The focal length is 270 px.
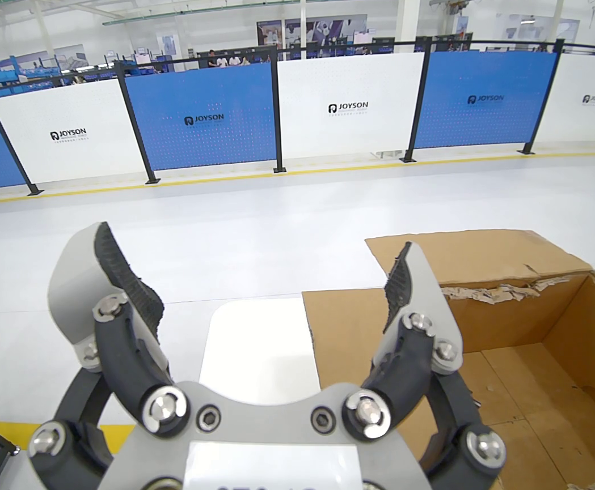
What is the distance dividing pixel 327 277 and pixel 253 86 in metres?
2.00

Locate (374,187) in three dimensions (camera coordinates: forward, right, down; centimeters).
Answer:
(259.9, 70.9, -53.9)

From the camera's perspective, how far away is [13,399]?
969 mm

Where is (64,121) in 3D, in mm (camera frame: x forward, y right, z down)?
(2298, -2301, -1229)

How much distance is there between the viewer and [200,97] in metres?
2.44

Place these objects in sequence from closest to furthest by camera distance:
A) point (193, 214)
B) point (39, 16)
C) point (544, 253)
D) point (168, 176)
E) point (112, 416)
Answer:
point (544, 253), point (112, 416), point (193, 214), point (168, 176), point (39, 16)

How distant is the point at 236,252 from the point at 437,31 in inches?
486.91

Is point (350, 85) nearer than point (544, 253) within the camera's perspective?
No

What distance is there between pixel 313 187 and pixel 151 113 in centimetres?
175.6

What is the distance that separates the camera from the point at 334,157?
3069mm

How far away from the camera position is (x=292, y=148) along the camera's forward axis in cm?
286.0

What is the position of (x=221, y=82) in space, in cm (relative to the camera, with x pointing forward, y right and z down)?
(239.7, -70.7, -153.8)

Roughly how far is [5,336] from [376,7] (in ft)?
37.38

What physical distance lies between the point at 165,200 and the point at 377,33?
32.409 feet

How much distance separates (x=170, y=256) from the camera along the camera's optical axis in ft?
5.60

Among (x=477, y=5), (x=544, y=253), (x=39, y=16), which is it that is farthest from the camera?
(x=477, y=5)

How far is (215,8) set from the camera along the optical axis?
24.458ft

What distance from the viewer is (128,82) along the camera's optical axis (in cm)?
225.6

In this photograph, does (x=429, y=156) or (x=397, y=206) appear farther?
(x=429, y=156)

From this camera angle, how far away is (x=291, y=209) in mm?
2225

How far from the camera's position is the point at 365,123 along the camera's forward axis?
2.83 meters

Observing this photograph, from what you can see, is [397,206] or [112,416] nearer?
[112,416]

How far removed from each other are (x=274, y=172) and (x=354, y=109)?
1025 mm
